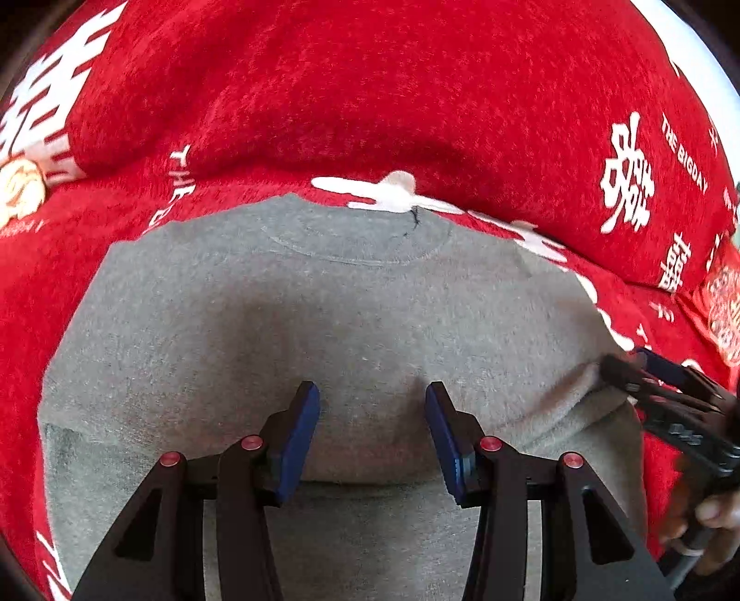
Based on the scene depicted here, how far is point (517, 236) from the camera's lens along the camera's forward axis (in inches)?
12.64

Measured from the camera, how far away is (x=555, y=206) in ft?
0.887

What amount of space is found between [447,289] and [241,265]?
0.143 m

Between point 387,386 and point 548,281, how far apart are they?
7.77 inches

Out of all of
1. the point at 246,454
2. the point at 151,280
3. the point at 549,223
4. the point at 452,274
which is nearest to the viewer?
the point at 246,454

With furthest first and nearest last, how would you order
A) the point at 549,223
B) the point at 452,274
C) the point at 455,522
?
the point at 549,223 → the point at 452,274 → the point at 455,522

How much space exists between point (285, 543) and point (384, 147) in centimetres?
29.9

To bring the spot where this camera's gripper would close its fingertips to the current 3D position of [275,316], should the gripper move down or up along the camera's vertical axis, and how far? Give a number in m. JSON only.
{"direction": "up", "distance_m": 0.034}

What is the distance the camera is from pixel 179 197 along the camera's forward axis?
0.853ft

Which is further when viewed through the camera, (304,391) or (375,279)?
(375,279)

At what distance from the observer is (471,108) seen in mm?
201

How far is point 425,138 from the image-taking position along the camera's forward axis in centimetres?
22.3

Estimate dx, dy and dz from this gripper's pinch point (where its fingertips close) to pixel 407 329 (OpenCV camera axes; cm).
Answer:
(2.0, -2.6, 3.6)

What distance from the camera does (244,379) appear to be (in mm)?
126

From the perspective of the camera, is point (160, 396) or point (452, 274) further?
point (452, 274)

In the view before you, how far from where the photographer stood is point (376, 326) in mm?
164

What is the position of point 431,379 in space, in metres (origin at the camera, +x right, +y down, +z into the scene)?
(0.031, 0.034, 0.148)

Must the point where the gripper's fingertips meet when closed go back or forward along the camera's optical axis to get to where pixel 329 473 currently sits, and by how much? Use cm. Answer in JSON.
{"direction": "back", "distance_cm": 2.4}

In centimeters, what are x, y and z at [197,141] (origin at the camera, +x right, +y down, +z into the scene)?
(-17.9, -17.8, 21.2)

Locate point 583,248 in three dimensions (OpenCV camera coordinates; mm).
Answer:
(317, -101, 336)

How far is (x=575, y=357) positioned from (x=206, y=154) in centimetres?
38.0

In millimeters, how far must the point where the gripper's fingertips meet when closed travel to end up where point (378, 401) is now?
8

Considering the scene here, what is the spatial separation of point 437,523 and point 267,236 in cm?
20.9

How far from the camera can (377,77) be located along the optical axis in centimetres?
18.2

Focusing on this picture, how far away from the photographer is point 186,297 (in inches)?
5.79

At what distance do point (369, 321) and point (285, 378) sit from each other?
59 mm
